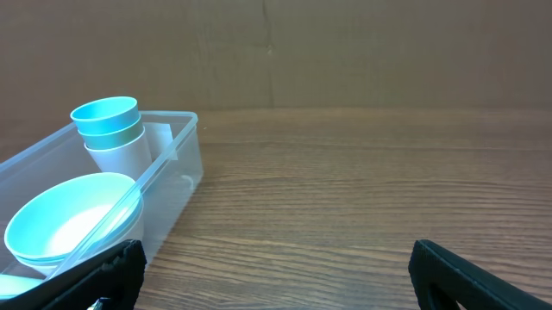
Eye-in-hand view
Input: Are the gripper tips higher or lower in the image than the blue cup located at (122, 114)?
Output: Lower
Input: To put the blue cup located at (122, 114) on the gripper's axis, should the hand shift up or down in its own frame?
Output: down
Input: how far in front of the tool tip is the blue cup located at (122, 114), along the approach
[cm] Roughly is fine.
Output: 26
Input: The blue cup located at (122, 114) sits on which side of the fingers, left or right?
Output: left
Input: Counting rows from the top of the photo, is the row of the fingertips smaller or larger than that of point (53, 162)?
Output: Larger
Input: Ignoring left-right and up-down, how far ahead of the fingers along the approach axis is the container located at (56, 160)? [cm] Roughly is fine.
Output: 25
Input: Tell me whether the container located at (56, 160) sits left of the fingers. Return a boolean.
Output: True
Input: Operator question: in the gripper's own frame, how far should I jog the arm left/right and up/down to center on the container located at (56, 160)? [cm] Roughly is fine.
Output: 29 to the left and 9 down
